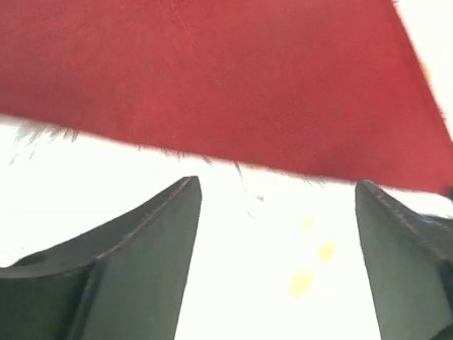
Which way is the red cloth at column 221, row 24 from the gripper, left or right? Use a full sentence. To line up with the red cloth at column 221, row 24, the gripper must shift left.
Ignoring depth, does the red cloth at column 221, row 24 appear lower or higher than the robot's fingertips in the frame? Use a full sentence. In the frame, the red cloth at column 221, row 24 appears higher than the robot's fingertips.
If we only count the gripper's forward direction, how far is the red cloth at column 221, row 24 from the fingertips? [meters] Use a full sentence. To be level with the red cloth at column 221, row 24, the gripper must still advance 0.197 m.
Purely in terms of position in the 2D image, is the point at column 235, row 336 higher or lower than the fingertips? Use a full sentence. In the 2D image, the point at column 235, row 336 appears lower than the fingertips.
